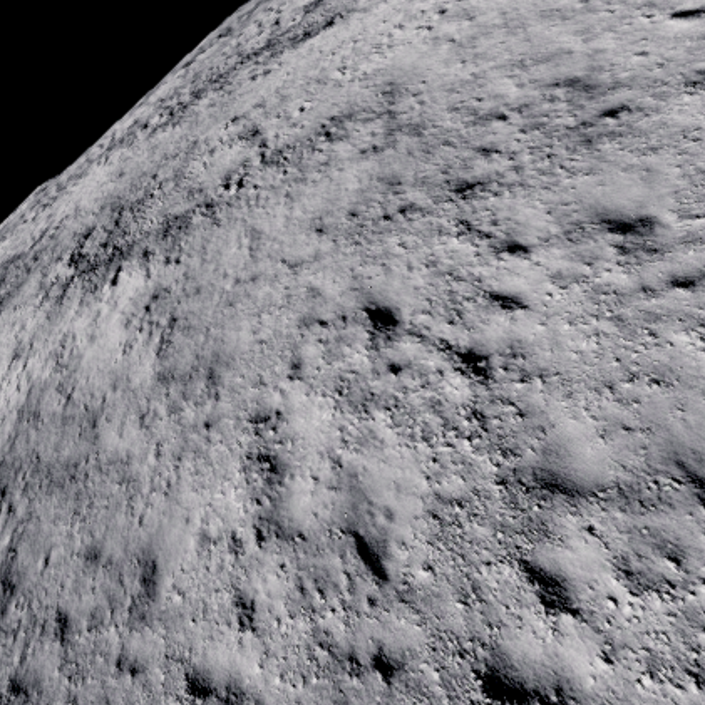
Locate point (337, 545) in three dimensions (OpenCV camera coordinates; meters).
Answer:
(-0.19, 2.60, 7.22)

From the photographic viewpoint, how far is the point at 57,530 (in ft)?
36.8

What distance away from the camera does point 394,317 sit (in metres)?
9.32

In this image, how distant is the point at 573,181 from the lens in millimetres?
8708

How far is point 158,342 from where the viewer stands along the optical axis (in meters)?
14.0

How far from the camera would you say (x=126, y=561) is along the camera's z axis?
30.9ft

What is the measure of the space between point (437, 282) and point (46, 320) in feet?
58.2

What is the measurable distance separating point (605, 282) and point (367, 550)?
15.9 feet

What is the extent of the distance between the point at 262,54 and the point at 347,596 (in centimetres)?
3090

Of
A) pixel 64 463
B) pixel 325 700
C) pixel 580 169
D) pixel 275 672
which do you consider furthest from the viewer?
pixel 64 463

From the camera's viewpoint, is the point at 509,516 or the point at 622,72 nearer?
the point at 509,516

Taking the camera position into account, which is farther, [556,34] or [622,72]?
[556,34]

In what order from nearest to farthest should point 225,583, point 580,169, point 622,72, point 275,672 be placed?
1. point 275,672
2. point 225,583
3. point 580,169
4. point 622,72

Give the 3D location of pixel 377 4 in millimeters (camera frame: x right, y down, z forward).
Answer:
(1040, -13731, 21250)

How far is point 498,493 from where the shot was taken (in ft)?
20.9

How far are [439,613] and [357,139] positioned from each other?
12220 mm

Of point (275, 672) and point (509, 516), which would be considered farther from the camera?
point (275, 672)

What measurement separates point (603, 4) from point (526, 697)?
12.9m

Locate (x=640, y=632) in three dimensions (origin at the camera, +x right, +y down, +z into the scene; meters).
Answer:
(2.68, 2.59, 4.82)

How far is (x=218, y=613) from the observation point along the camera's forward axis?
25.1ft

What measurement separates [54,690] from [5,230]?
254 ft

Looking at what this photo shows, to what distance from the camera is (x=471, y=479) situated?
21.9ft

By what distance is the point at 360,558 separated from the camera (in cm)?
690
